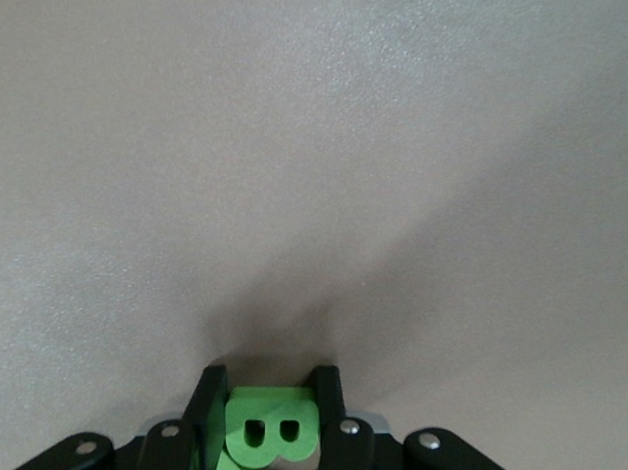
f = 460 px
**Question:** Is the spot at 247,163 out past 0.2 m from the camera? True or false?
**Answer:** False.

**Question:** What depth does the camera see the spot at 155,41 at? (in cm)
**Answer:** 14.4

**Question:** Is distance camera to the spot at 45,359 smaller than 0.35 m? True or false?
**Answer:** True.

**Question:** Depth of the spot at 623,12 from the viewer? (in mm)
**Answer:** 146

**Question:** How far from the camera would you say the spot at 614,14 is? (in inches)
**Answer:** 5.8

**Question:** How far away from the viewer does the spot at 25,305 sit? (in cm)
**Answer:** 15.4

